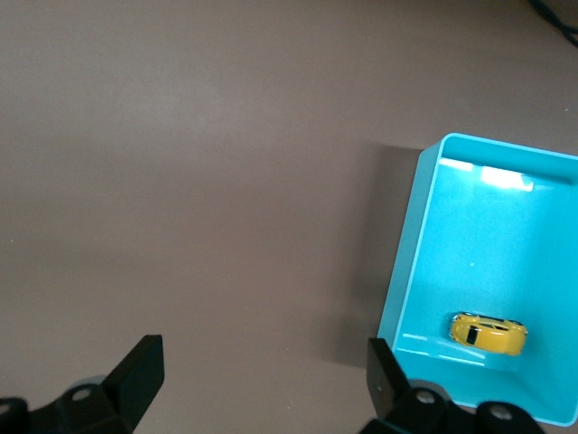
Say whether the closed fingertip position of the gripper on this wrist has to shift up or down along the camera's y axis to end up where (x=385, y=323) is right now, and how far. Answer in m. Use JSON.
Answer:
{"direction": "down", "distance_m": 0.086}

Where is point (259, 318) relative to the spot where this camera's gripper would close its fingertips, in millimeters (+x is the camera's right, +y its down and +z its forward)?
(-36, 90, 358)

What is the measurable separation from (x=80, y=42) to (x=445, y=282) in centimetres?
62.0

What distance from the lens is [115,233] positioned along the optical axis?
51.5 cm

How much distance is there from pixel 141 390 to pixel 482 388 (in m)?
0.476

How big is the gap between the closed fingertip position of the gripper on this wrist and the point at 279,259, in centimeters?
34.7

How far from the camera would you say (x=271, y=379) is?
533 mm

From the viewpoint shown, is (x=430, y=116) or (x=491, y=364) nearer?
(x=430, y=116)

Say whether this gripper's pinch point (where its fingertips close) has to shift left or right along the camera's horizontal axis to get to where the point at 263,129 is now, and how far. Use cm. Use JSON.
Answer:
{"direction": "left", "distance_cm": 2.8}

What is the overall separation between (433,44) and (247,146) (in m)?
0.288

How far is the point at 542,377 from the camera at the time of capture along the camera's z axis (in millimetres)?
472

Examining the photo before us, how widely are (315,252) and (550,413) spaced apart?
1.134 ft

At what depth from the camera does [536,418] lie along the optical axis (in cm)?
40.0

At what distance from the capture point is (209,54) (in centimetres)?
48.1

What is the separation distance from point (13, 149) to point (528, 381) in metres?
0.813

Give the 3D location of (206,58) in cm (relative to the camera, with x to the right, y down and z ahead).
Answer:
(-11.8, -22.2, 48.1)

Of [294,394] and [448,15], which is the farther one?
[294,394]

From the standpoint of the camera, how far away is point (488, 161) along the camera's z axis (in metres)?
0.471

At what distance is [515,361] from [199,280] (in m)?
0.484

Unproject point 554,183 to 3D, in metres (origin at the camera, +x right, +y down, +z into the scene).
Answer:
(0.365, -0.048, 0.479)

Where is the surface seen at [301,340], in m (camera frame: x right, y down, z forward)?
(0.015, 0.183, 0.524)

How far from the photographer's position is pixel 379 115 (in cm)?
48.2

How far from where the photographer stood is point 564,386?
0.436m

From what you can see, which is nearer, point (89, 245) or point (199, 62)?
point (199, 62)

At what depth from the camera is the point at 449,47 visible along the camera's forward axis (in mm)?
468
